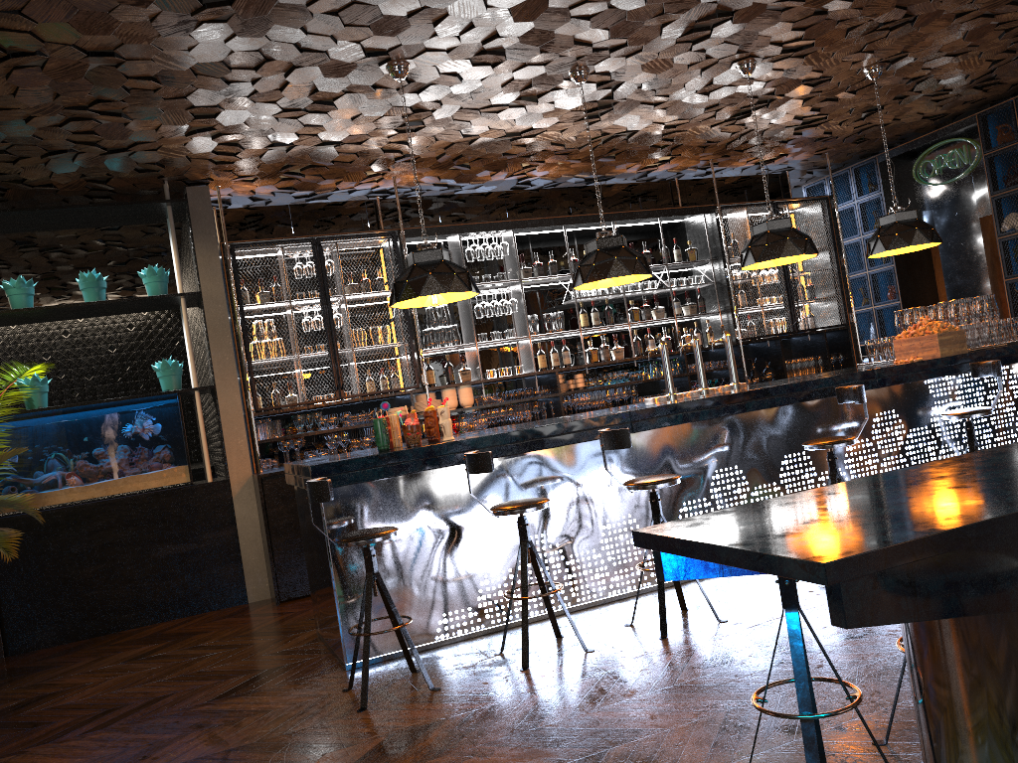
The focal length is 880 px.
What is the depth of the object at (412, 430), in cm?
530.3
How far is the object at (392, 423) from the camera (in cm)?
550.2
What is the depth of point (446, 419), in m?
5.357
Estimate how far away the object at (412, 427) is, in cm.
557.2
